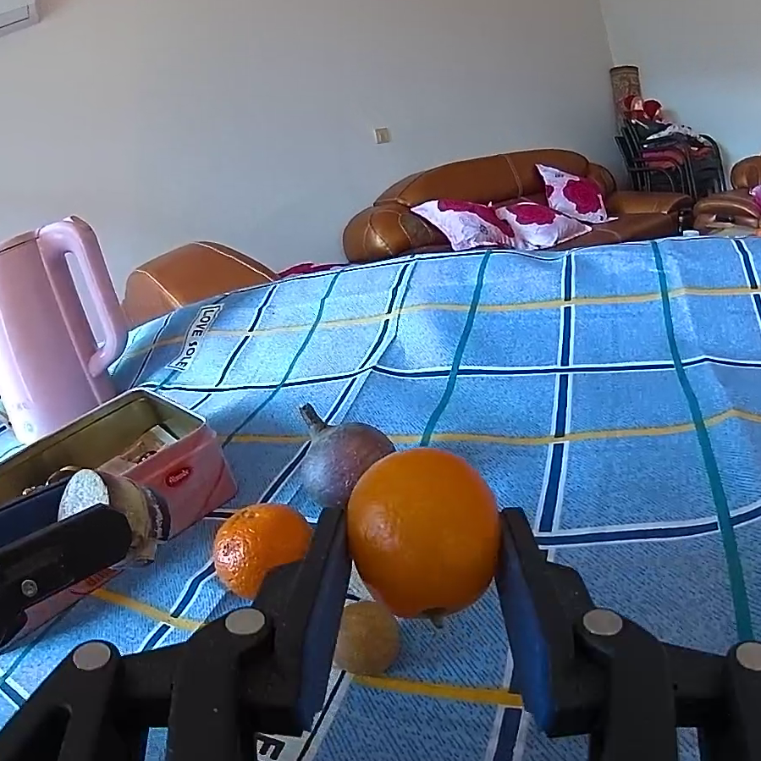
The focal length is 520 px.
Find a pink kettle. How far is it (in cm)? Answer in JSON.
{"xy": [46, 360], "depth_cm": 43.8}
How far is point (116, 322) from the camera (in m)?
0.464
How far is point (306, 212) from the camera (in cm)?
253.1
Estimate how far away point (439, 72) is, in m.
2.779
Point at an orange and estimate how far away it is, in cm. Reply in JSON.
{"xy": [422, 524], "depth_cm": 10.2}
